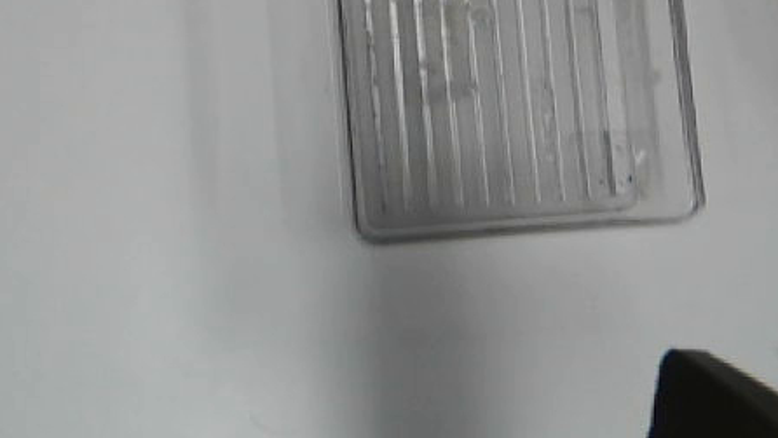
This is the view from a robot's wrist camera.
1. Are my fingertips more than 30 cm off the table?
no
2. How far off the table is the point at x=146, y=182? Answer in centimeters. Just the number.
0.0
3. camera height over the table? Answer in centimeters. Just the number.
37.2
